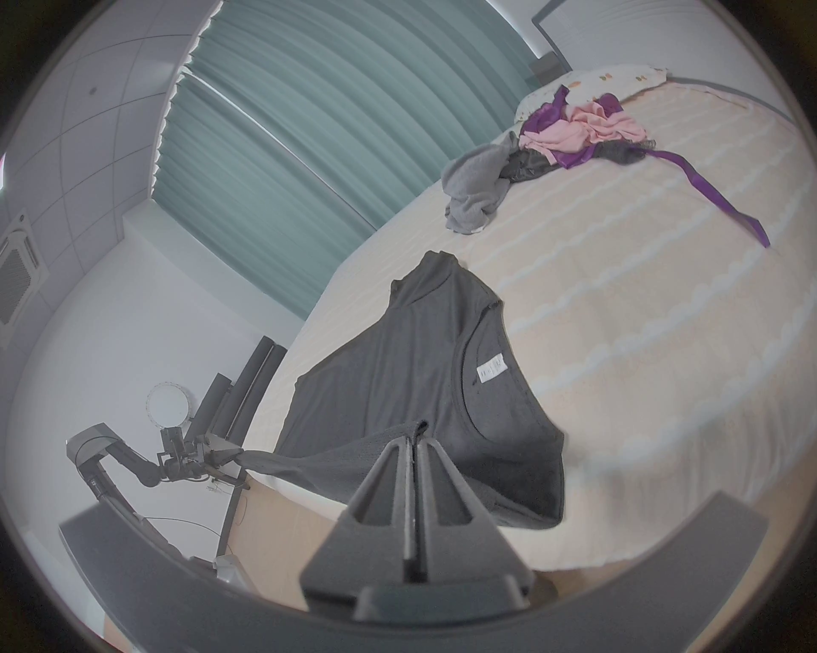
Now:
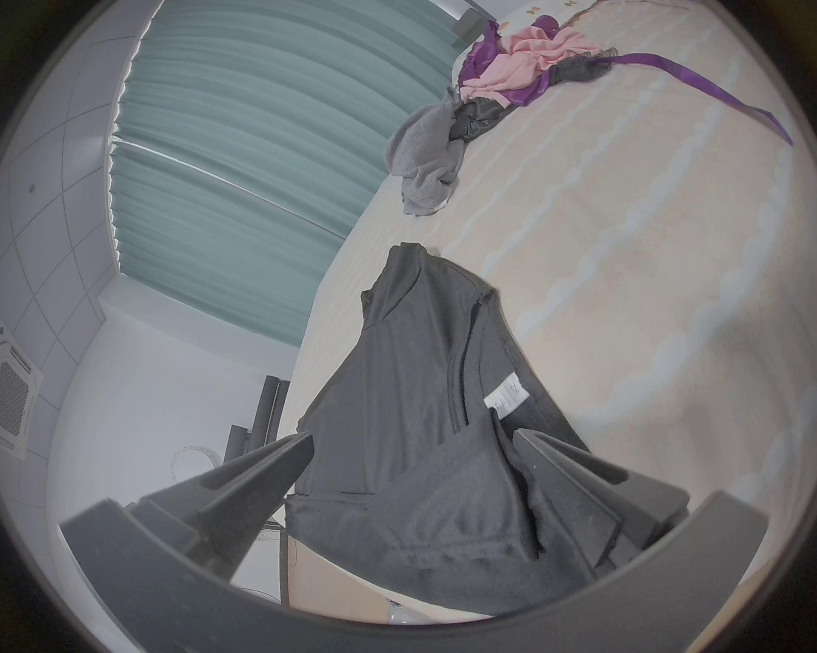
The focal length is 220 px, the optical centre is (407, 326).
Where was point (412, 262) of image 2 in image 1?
[445, 268]
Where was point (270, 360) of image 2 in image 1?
[270, 322]
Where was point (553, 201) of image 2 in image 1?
[557, 252]
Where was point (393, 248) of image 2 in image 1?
[430, 252]
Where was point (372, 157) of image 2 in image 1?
[423, 162]
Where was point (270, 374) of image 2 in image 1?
[267, 335]
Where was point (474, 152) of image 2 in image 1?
[515, 195]
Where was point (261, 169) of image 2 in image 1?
[317, 142]
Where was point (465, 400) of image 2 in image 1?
[463, 368]
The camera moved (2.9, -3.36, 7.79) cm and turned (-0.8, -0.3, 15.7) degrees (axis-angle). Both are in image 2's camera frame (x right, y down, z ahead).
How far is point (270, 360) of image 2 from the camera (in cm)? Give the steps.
Match in image 1: (270, 322)
Lens distortion: too large to triangulate
Estimated depth ≈ 231.8 cm
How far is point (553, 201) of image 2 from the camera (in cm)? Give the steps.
Match in image 1: (557, 252)
Lens distortion: too large to triangulate
Estimated depth ≈ 15.4 cm
